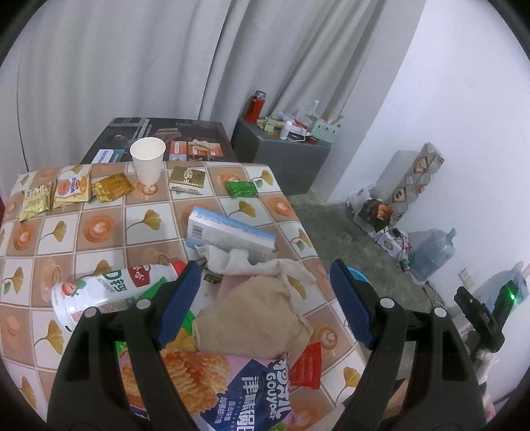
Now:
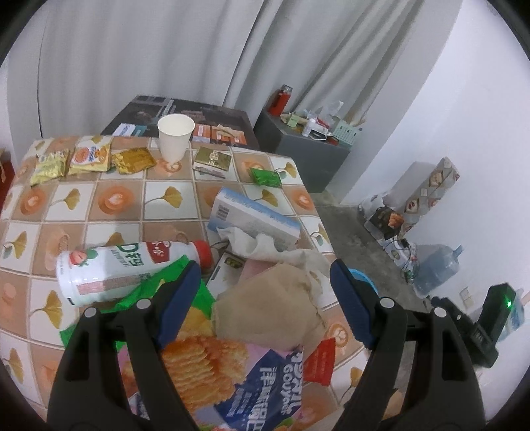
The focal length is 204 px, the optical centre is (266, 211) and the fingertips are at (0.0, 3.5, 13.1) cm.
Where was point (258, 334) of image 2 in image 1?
[239, 346]
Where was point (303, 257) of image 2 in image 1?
[279, 267]
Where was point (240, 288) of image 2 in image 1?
[218, 303]
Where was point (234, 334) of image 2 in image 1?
[215, 347]
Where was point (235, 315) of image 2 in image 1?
[214, 329]
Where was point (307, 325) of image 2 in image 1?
[289, 332]
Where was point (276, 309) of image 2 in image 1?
[254, 320]
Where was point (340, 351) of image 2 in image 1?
[330, 353]
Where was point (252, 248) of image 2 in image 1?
[225, 265]
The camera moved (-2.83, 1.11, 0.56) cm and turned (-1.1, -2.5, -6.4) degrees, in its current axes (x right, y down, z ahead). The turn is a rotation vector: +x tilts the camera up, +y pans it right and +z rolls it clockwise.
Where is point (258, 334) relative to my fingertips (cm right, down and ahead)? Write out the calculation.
Match in image 1: (239, 346)
Lens distortion: too large to triangulate
Estimated depth ~ 17.0 cm
Right of the camera ~ -0.7 cm
Down from the camera ~ 11.8 cm
From the fingertips = (right, down, depth) - fingertips = (-0.7, 11.8, 17.0) - (0.0, 3.5, 13.1) = (-0.7, 8.3, 3.9) cm
Between the fingers? no
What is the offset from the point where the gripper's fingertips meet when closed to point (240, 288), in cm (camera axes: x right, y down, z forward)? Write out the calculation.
Match in image 1: (218, 303)
Lens distortion: too large to triangulate
Estimated depth ~ 19.6 cm
Right of the camera ~ -2.7 cm
Down from the camera ~ 7.8 cm
From the fingertips = (right, down, depth) - fingertips = (-2.7, 7.8, 19.6) - (0.0, 3.5, 13.1) = (-2.7, 4.3, 6.5) cm
Between the fingers? no
